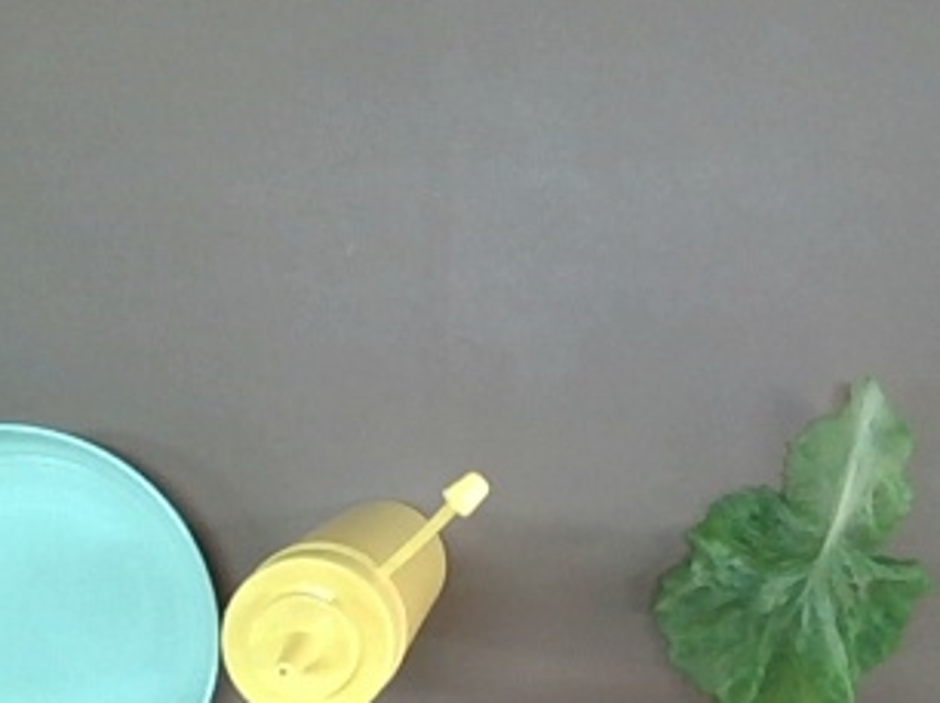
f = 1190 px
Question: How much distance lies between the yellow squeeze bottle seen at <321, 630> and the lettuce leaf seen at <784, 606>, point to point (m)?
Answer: roughly 0.248 metres

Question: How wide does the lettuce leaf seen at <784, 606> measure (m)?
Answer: roughly 0.143 metres

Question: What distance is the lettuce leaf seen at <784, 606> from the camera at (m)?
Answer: roughly 0.569 metres

